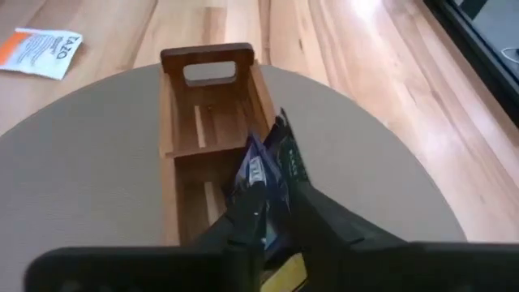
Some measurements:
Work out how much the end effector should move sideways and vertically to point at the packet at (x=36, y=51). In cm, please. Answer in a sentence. Shift it 23.9 cm to the left and 5.3 cm up.
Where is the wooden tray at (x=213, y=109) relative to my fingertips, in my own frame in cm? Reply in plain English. 5.0 cm to the left, 0.5 cm up and 13.5 cm forward in the gripper frame.
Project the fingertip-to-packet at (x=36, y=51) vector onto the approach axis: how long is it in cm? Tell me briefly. 19.0 cm more.
